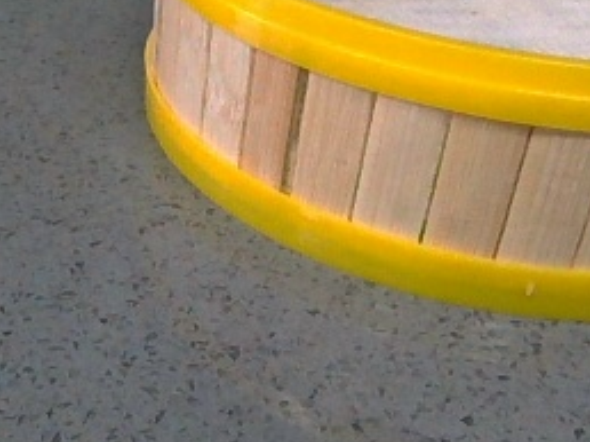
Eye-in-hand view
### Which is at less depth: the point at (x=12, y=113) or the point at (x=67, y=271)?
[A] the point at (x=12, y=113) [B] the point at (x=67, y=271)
[B]

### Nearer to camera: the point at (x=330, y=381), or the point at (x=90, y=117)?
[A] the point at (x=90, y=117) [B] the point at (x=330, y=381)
[B]

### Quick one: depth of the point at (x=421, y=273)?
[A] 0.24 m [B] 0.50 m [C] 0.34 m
[A]

